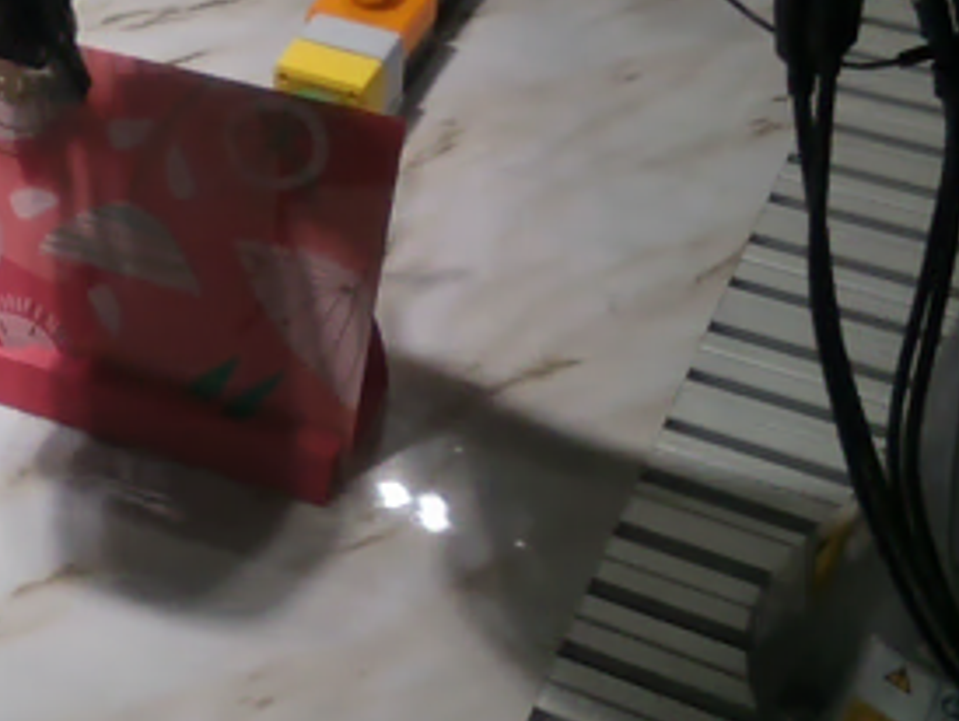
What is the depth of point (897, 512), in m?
0.709
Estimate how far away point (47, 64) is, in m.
0.817
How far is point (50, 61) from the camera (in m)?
0.816
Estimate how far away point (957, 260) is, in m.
0.706
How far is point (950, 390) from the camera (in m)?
0.690
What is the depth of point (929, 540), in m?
0.695
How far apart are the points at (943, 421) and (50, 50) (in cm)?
45.5
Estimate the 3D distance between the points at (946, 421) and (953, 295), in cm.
5.7
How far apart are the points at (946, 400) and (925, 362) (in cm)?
2.3
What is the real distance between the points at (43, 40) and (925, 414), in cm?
45.0
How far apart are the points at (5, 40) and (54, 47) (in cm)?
4.7
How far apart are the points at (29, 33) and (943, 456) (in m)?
0.472
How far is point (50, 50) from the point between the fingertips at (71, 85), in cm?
4.5
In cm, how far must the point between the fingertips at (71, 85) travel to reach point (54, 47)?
4.6
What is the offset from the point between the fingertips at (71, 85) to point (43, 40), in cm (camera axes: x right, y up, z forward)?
-0.8, 1.3, -5.0
